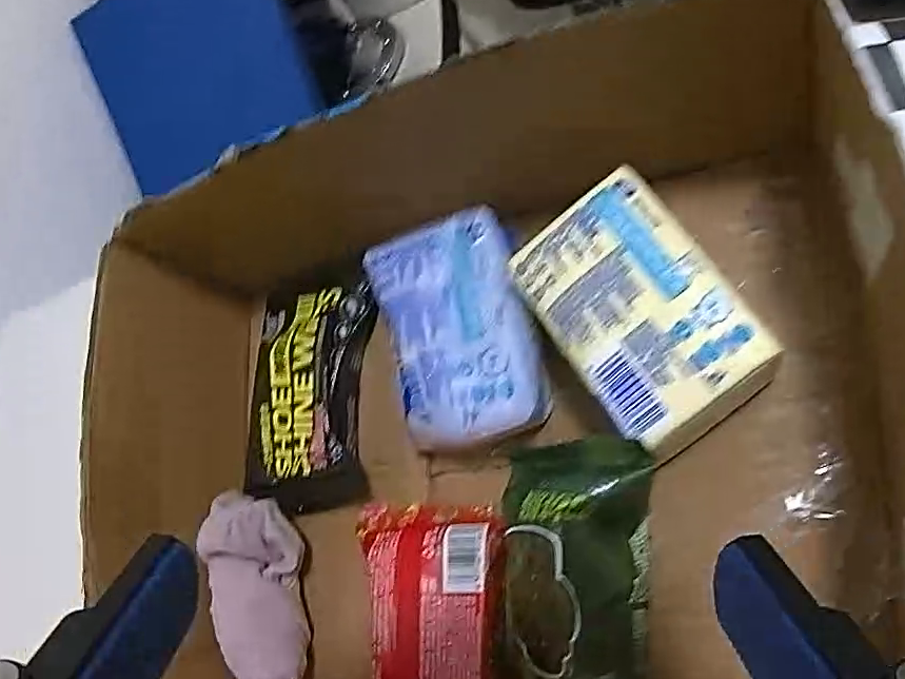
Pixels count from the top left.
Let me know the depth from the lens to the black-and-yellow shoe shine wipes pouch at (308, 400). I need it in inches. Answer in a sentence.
Measured from the camera, the black-and-yellow shoe shine wipes pouch at (308, 400) is 12.4 in away.
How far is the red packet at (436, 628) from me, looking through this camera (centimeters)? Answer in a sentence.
The camera is separated from the red packet at (436, 628) by 24.4 cm.
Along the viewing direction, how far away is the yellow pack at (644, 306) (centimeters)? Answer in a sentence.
The range from the camera to the yellow pack at (644, 306) is 21.9 cm.
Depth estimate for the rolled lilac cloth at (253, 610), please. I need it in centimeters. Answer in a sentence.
The z-distance from the camera to the rolled lilac cloth at (253, 610) is 28.5 cm.
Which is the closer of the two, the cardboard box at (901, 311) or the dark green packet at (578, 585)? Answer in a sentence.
Out of the cardboard box at (901, 311) and the dark green packet at (578, 585), closest to the camera is the cardboard box.
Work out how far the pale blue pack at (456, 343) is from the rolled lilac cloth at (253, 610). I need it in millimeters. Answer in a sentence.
The vector from the pale blue pack at (456, 343) to the rolled lilac cloth at (253, 610) has a length of 163 mm.
